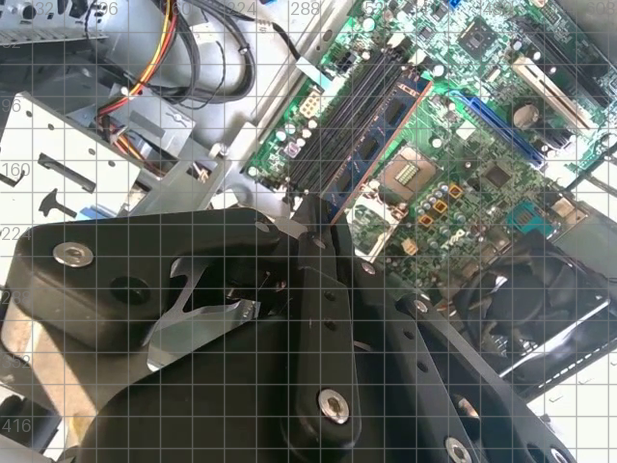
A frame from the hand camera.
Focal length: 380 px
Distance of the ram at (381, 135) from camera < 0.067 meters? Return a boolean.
false
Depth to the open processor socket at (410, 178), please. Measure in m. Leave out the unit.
0.340
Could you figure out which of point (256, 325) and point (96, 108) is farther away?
point (96, 108)
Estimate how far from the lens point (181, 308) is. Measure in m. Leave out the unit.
0.095
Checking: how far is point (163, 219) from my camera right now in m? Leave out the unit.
0.090
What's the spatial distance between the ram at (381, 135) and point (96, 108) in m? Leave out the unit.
0.229
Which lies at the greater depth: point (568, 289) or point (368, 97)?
point (368, 97)
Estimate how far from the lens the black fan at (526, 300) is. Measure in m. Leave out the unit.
0.279
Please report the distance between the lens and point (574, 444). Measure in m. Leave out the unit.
0.262
